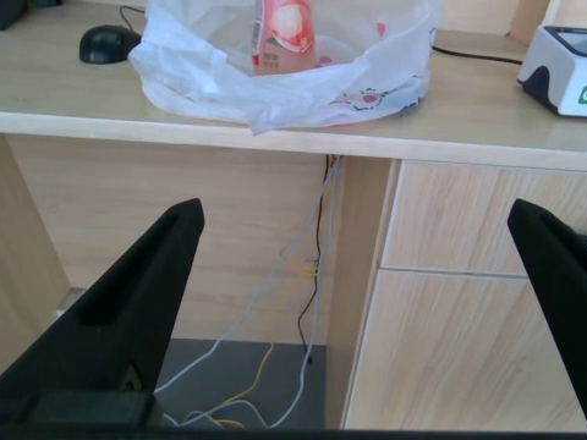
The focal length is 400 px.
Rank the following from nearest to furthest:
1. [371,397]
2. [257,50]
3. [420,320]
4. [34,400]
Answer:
[34,400] → [257,50] → [420,320] → [371,397]

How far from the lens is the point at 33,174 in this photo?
932 millimetres

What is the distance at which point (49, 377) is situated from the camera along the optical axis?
71 mm

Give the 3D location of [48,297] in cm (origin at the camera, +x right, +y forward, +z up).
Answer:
(-62.1, 106.6, -19.8)

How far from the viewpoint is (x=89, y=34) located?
1.543 feet

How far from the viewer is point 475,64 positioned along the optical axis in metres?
0.534

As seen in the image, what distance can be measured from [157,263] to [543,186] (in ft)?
1.241

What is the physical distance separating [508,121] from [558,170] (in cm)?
6.8

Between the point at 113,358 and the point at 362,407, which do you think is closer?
the point at 113,358

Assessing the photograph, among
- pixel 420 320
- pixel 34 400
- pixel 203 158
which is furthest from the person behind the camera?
pixel 203 158

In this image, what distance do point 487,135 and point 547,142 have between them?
0.055 m

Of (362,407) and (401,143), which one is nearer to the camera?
(401,143)

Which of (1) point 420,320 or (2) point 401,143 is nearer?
(2) point 401,143

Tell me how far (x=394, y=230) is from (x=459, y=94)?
0.571 ft

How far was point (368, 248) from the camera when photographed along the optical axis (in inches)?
18.24

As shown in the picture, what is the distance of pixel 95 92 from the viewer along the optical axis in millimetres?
403

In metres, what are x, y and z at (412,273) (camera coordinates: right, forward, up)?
(0.132, 0.435, -0.059)

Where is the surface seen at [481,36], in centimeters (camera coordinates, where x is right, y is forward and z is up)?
(33.8, 69.7, 33.2)

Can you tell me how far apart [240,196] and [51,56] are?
47.2cm

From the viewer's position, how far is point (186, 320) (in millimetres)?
1222

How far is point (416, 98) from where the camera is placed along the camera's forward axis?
38.7cm

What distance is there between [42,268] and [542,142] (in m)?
1.097

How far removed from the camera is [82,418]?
0.209ft
